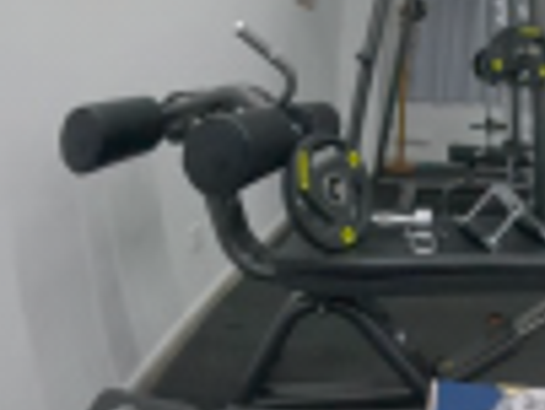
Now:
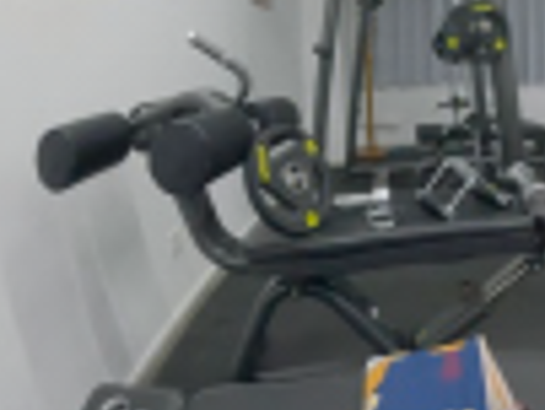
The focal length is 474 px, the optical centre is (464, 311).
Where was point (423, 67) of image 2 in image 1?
[459, 85]
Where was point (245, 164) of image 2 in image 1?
[284, 170]
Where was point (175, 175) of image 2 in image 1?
[210, 173]
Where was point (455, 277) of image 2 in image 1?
[479, 304]
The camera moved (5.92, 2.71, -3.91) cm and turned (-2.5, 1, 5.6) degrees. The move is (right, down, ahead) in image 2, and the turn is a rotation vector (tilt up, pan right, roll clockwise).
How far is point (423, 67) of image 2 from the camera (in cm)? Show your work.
Match in image 1: (459, 85)
Lens distortion: too large to triangulate
Estimated depth ~ 440.7 cm
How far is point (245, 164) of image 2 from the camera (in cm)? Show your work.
Match in image 1: (284, 170)
Lens distortion: too large to triangulate
Estimated depth ~ 88.2 cm
